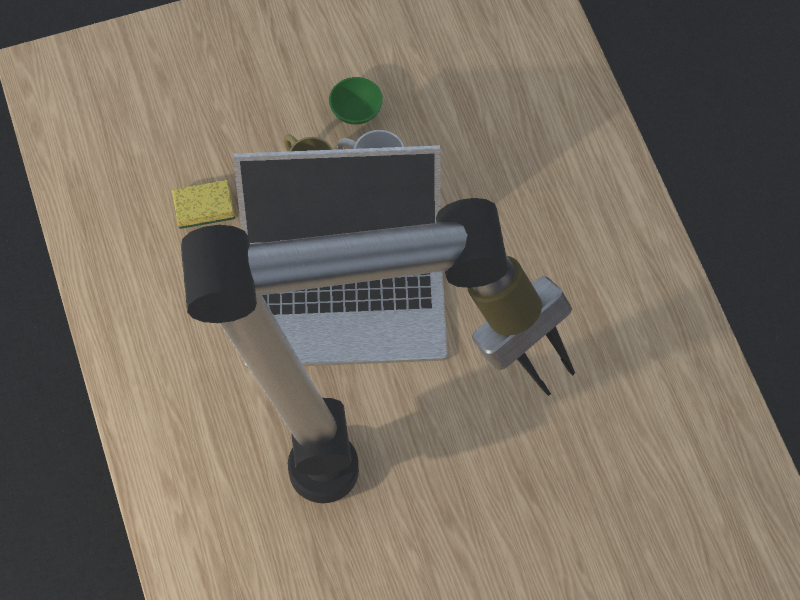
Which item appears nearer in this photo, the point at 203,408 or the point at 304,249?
the point at 304,249

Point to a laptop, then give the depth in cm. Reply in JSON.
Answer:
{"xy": [342, 206], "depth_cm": 264.3}

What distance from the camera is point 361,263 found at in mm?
2038

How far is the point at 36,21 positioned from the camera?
375.3cm

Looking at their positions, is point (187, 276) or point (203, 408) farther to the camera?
point (203, 408)

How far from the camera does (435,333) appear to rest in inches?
103.57

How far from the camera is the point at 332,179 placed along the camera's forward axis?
2603mm

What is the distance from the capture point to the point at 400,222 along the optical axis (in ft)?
8.767

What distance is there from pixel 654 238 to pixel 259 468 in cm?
70.3

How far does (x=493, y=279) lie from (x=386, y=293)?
1.679 feet

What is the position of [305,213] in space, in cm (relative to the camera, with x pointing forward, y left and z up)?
(265.0, 14.2, 13.0)

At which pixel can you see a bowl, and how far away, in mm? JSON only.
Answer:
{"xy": [355, 100], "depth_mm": 2824}

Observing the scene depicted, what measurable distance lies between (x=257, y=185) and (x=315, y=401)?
0.450 m

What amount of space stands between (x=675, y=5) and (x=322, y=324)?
4.874ft

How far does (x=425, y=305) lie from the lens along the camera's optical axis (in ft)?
8.696

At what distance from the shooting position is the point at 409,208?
104.41 inches

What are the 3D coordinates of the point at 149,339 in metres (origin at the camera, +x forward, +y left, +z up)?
(2.641, 0.375, -0.059)

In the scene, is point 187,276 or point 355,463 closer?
point 187,276

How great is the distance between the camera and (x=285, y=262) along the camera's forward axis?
1.981 m
